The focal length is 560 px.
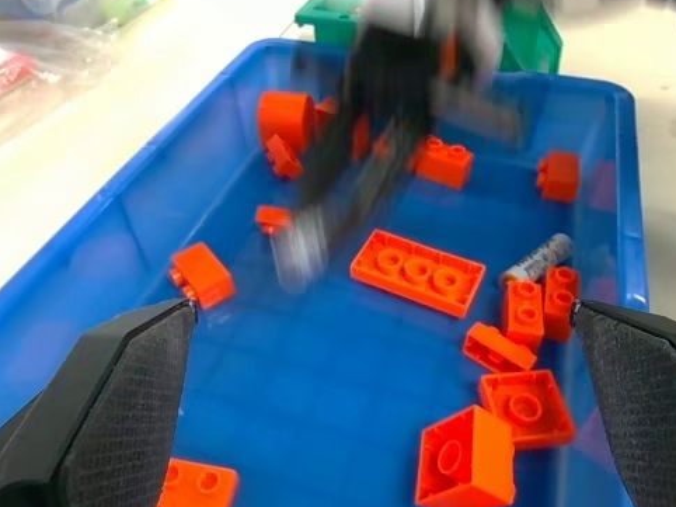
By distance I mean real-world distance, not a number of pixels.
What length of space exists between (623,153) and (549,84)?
8.3cm

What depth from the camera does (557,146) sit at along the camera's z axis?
335 millimetres

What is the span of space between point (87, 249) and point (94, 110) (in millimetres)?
252

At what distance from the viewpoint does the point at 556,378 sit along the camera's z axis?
9.24 inches

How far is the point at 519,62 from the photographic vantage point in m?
0.349

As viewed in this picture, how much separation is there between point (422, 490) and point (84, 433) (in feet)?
0.526

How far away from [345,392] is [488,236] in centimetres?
12.4

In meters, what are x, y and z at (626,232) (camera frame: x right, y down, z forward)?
(0.109, -0.008, 0.209)

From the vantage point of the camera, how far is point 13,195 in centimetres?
37.4

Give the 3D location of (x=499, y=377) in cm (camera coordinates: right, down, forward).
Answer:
(6.7, 5.1, 22.5)

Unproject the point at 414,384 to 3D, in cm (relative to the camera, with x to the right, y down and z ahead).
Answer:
(3.4, 5.7, 24.1)

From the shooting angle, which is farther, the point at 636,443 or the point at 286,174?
the point at 286,174

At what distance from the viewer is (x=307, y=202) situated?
22.8 cm

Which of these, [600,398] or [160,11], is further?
[160,11]

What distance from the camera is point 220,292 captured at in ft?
0.906

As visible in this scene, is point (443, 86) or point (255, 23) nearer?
point (443, 86)

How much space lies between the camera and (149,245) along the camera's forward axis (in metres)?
0.279

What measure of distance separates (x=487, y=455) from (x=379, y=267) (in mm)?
116

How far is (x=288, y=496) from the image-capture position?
20.7 cm

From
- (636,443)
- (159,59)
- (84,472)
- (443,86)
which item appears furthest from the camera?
(159,59)

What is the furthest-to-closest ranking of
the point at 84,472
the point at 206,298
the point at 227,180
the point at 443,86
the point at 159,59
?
the point at 159,59 → the point at 227,180 → the point at 206,298 → the point at 443,86 → the point at 84,472

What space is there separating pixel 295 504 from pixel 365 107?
0.162 meters

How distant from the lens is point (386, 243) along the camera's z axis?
293 millimetres
